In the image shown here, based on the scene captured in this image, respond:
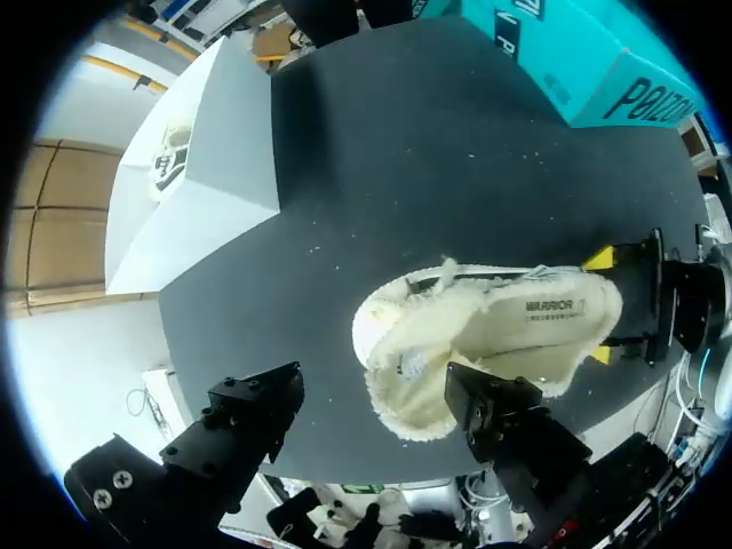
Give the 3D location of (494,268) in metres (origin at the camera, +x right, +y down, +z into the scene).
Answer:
(0.110, -0.015, 0.206)

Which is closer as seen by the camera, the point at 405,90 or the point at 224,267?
the point at 405,90

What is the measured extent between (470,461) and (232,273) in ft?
1.307

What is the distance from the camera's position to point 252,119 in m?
0.223

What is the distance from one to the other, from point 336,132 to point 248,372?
340 mm

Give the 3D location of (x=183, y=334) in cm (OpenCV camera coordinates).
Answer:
(-35.9, 9.4, 33.4)

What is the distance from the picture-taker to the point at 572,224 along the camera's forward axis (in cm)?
18.7

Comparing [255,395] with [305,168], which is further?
[305,168]

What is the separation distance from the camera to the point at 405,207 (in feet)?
0.761

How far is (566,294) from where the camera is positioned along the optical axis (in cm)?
17.4

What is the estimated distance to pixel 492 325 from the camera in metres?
0.198

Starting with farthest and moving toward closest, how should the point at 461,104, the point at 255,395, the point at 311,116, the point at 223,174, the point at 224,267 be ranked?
the point at 224,267, the point at 311,116, the point at 461,104, the point at 223,174, the point at 255,395

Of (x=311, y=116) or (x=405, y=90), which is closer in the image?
(x=405, y=90)

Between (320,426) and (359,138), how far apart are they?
0.354m

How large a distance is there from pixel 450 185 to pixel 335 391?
0.257 metres

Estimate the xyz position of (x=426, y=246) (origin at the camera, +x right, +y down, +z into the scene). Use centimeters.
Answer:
(4.8, -3.6, 22.9)

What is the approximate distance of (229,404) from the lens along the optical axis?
66 millimetres

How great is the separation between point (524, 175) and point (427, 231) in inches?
4.92

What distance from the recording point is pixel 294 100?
262mm

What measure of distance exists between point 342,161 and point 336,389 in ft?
0.856

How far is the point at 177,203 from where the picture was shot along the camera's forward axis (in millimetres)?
153

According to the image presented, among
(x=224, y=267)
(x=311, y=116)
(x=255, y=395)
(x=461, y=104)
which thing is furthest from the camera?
(x=224, y=267)

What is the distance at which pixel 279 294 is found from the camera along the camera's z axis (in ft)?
0.890
